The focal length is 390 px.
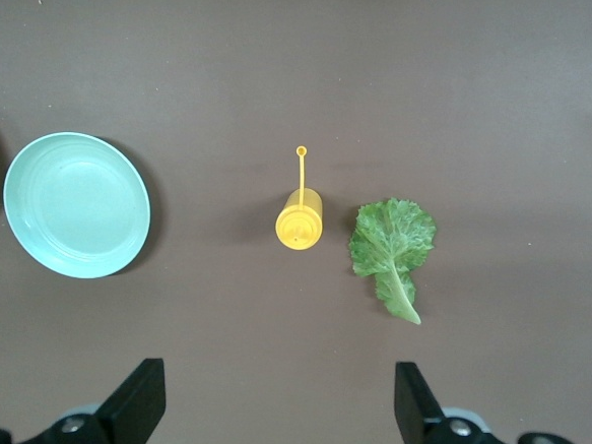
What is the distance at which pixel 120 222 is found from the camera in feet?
1.82

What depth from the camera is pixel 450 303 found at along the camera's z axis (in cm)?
55.3

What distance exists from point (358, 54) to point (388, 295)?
12.48 inches

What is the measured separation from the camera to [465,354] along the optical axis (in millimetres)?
567

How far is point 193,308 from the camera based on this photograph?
581 millimetres

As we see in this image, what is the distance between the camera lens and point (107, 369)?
2.006ft

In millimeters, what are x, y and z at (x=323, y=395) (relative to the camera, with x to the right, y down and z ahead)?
(42, 267, 596)

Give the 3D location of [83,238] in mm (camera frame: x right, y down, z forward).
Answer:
(-301, 23, 563)

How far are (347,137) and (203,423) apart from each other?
19.37 inches

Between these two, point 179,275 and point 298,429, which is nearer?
point 179,275

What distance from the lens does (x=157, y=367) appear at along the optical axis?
145 mm

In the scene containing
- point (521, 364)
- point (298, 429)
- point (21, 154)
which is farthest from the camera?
point (298, 429)

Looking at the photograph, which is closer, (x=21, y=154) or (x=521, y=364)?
(x=21, y=154)

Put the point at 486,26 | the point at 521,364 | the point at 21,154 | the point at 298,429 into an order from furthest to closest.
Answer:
1. the point at 298,429
2. the point at 521,364
3. the point at 21,154
4. the point at 486,26

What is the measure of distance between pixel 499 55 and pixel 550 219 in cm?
22.9

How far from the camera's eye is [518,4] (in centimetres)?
47.1

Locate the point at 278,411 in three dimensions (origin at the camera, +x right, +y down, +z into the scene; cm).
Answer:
(-2.7, 29.6, 60.7)

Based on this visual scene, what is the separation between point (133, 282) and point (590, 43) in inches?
26.98

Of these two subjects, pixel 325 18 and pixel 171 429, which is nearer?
pixel 325 18

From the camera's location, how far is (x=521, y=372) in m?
0.57

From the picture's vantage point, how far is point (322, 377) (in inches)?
23.23

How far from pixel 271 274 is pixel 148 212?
187mm

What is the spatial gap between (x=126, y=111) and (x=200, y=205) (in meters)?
0.16
